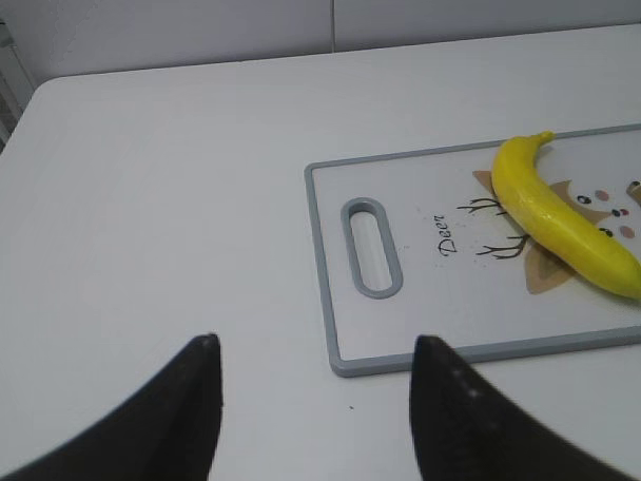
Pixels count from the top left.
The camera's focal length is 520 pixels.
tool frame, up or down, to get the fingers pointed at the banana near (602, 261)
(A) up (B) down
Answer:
B
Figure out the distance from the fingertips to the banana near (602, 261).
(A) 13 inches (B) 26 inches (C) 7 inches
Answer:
A
